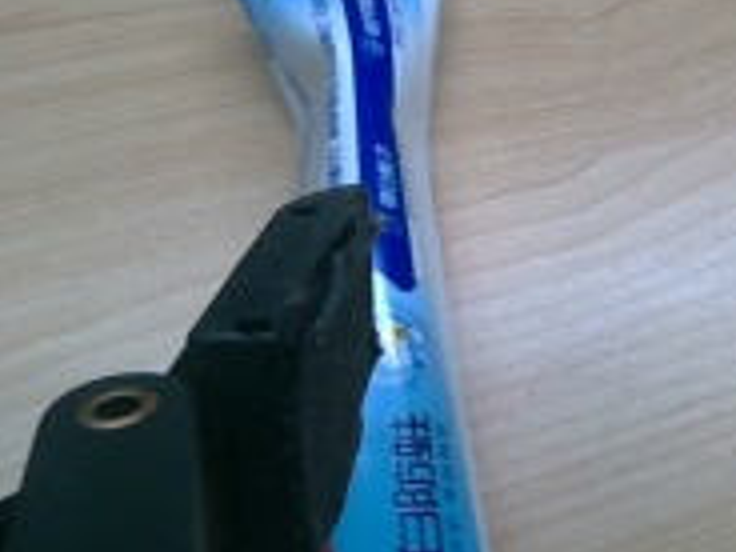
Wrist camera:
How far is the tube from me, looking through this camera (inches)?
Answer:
7.3 in
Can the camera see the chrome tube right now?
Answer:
No
